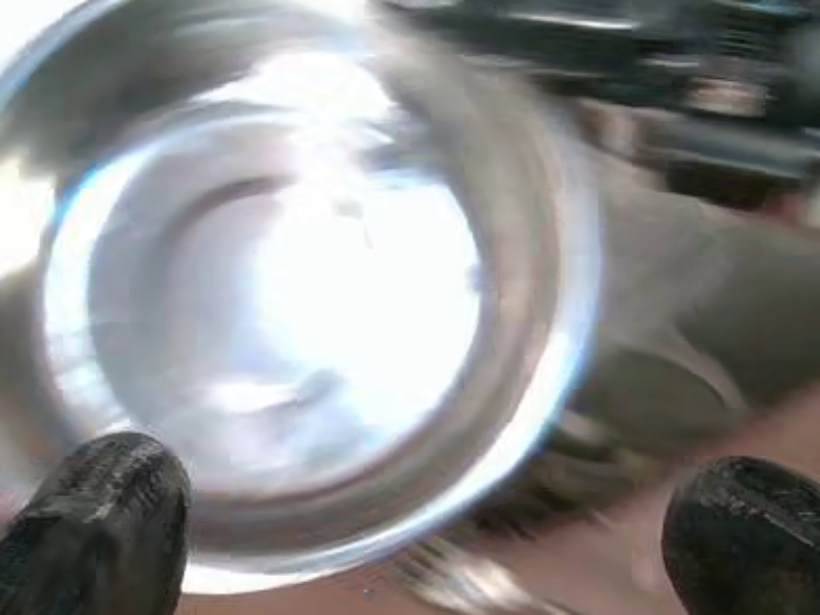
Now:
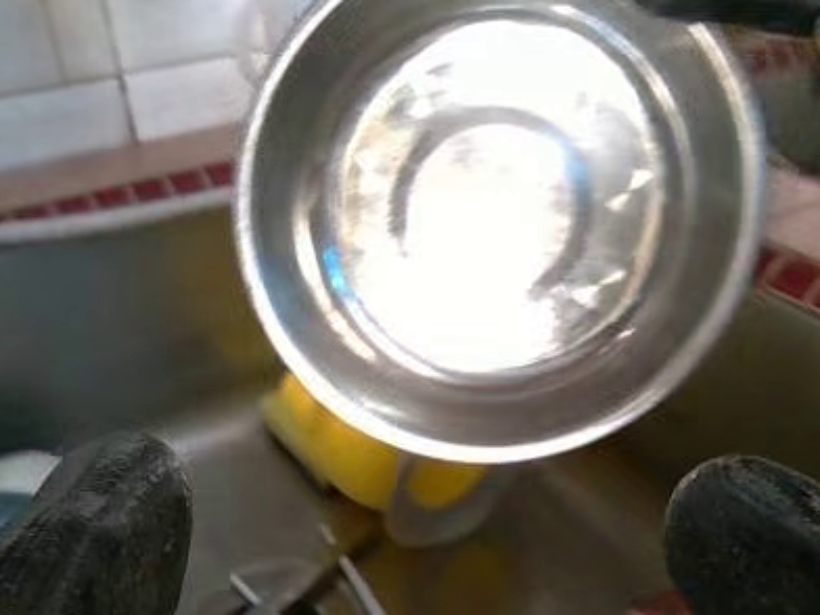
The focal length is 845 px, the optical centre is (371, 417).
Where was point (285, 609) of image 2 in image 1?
out of view
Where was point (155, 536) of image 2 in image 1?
on the gripper
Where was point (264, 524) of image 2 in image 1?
out of view
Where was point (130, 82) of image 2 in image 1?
out of view
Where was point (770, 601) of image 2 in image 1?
on the gripper
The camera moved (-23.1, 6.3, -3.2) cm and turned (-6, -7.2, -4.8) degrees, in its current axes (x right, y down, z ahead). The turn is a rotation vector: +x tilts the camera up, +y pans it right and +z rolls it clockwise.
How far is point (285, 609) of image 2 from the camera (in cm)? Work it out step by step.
Match in image 1: out of view, so can't triangulate
Depth ≈ 40.6 cm
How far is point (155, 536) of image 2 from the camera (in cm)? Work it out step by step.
Match in image 1: it moves with the camera, so can't triangulate
Depth ≈ 8.9 cm
